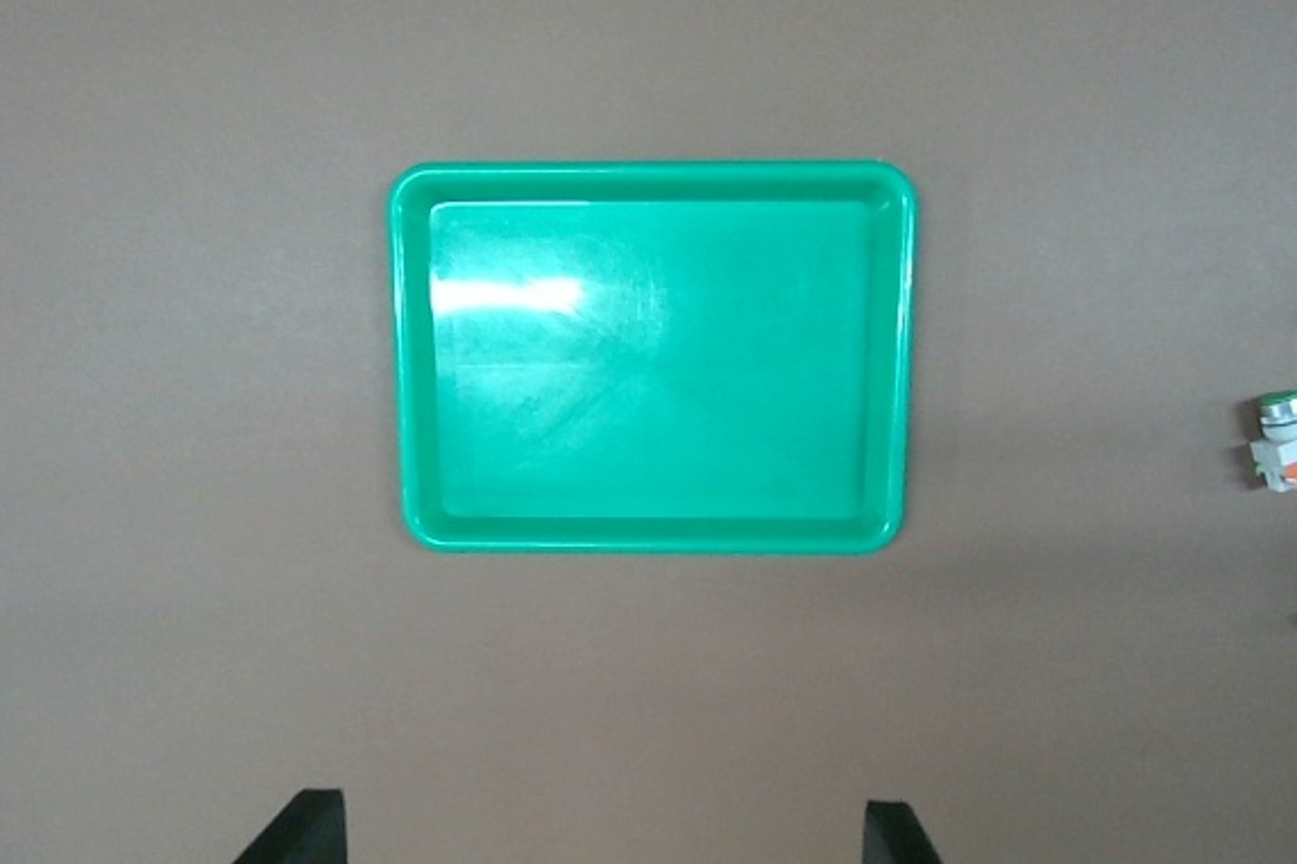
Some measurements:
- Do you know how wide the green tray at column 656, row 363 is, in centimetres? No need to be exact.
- roughly 34 cm
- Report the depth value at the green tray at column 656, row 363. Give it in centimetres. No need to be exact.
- roughly 60 cm
